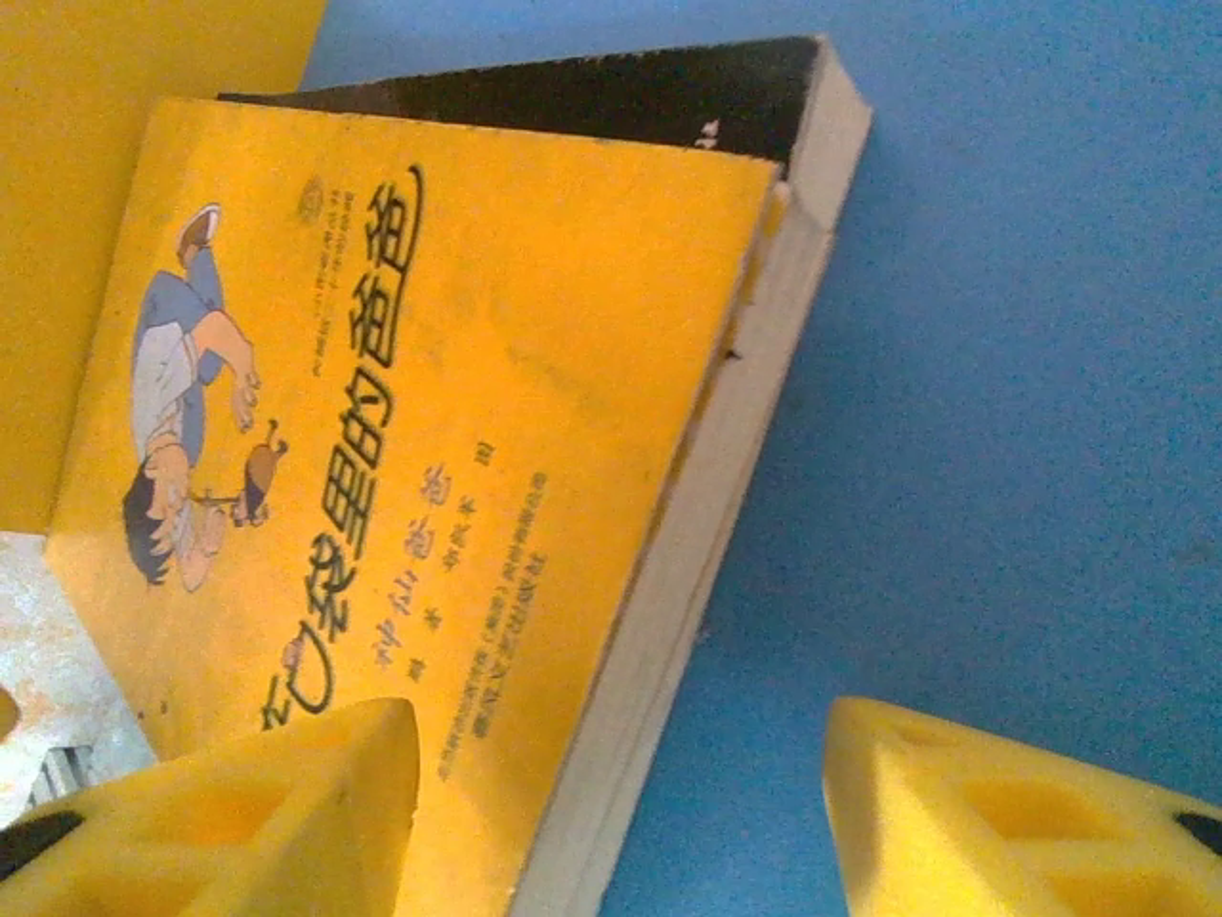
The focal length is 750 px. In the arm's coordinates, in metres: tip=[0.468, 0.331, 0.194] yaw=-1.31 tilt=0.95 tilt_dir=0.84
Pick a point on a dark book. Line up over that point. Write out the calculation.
Dark book: at (631, 94)
Going straight down, the gripper lands at: (717, 724)
Gap right in the image ≈ 0.001 m
Gap up in the image ≈ 0.100 m
Image right, in the arm's axes = (cos(yaw), sin(yaw)) = (cos(-1.31), sin(-1.31)) = (0.258, -0.966)
Image up, in the arm's axes = (-sin(yaw), cos(yaw)) = (0.966, 0.258)
Move = gap right × image right + gap up × image up = 0.001 × (0.258, -0.966) + 0.100 × (0.966, 0.258) = (0.097, 0.025) m
New position = tip + move = (0.468, 0.331) + (0.097, 0.025) = (0.565, 0.356) m
Distance to move = √(0.097² + 0.025²) = 0.100 m
Lined up before the move (within 0.02 m)? 0.100 ≥ 0.02, so no
